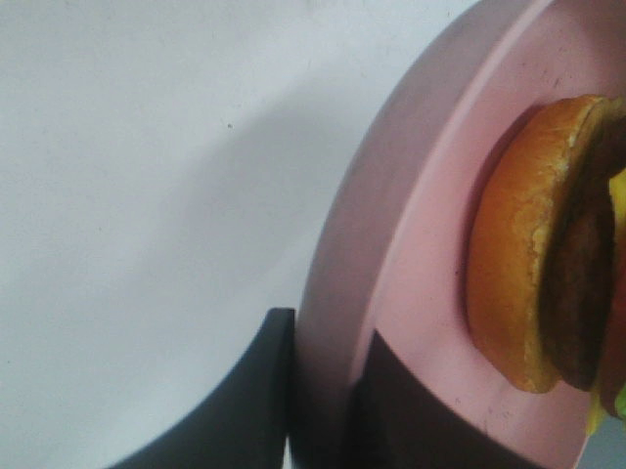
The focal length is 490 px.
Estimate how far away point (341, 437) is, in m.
0.082
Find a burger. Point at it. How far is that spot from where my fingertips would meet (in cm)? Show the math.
Where the fingertips would meet: at (313, 342), depth ~ 12.0 cm
Burger: at (528, 254), depth ~ 13.4 cm
Forward = object depth - fingertip depth = 13.4 - 12.0 = 1.4 cm
Right of the fingertips ~ 5.8 cm
Down from the fingertips ~ -2.1 cm
Distance = sqrt(forward**2 + right**2 + down**2) = sqrt(1.4**2 + 5.8**2 + (-2.1)**2) = 6.3 cm
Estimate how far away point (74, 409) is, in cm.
23.8
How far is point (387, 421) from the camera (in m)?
0.070
